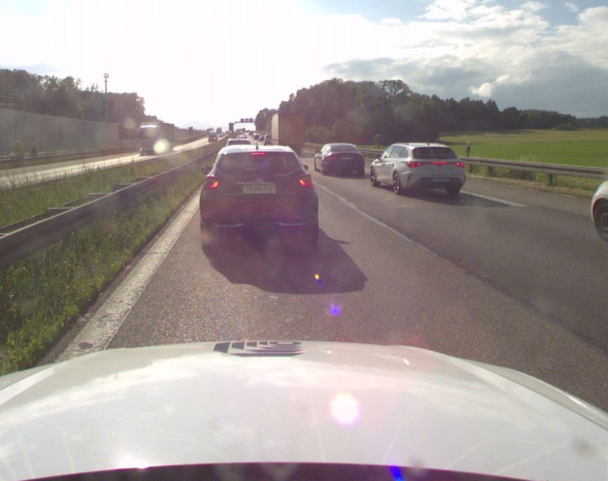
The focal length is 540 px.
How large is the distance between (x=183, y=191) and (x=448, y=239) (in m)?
8.24

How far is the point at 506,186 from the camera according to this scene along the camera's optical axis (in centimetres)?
1782

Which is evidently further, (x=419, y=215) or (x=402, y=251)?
(x=419, y=215)

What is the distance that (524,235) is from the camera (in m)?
8.87

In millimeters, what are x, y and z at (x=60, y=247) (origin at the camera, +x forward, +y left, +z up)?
(6000, 2806, -92)

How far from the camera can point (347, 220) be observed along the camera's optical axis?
10442mm

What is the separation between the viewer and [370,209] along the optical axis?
11829 millimetres

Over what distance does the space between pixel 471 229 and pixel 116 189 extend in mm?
6398

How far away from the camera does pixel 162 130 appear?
6668cm

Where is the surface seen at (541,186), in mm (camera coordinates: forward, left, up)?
(16846, -6992, 1670)

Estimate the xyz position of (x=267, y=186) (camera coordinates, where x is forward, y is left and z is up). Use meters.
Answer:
(7.57, 0.56, 0.75)

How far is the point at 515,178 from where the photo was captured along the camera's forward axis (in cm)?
1941

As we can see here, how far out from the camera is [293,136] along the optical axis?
50.2m

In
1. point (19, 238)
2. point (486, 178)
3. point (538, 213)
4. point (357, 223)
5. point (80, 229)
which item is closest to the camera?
point (19, 238)

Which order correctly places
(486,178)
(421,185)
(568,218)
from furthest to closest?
(486,178), (421,185), (568,218)

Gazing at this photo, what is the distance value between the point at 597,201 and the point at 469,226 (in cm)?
194

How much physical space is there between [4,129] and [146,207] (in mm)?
52740

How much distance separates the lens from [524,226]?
978 cm

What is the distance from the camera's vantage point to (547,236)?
343 inches

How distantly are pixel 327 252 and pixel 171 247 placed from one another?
7.36 ft

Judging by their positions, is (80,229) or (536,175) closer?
(80,229)

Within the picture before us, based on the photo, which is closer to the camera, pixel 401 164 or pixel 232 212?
pixel 232 212

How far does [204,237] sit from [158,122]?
63646 mm
